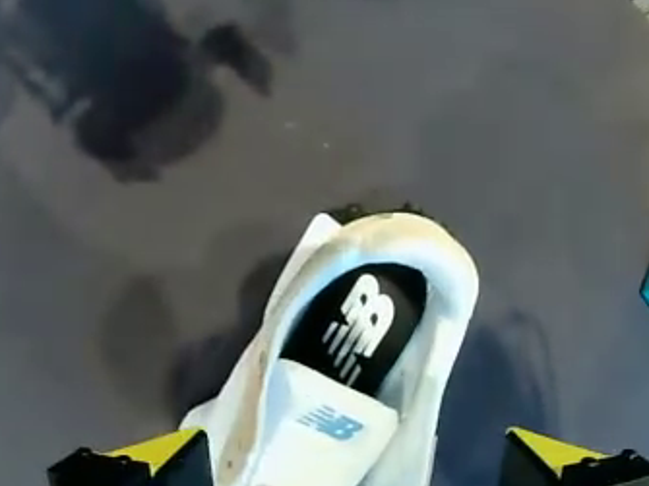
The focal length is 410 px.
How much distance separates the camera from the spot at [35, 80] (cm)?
24.1

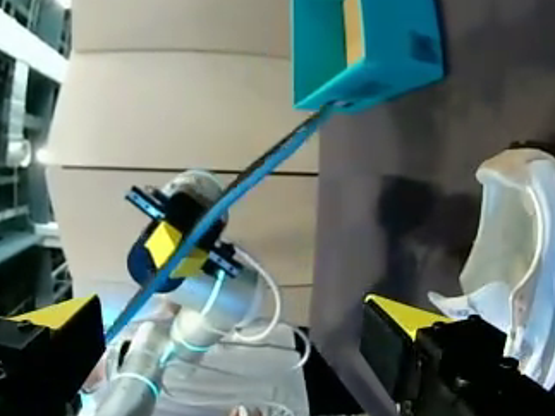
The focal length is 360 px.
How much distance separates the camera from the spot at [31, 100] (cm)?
547.2

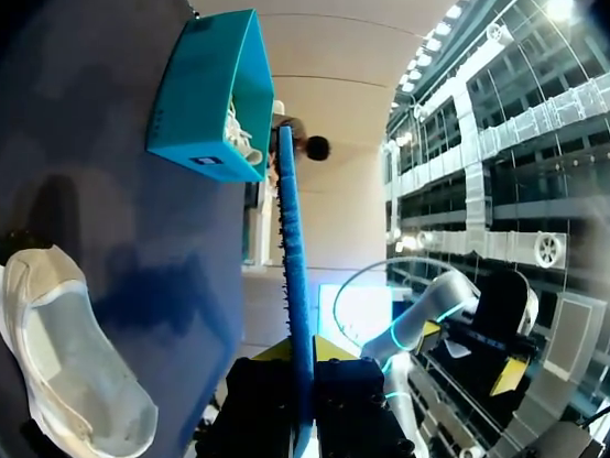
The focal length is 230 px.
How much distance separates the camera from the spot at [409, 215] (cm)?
697.4

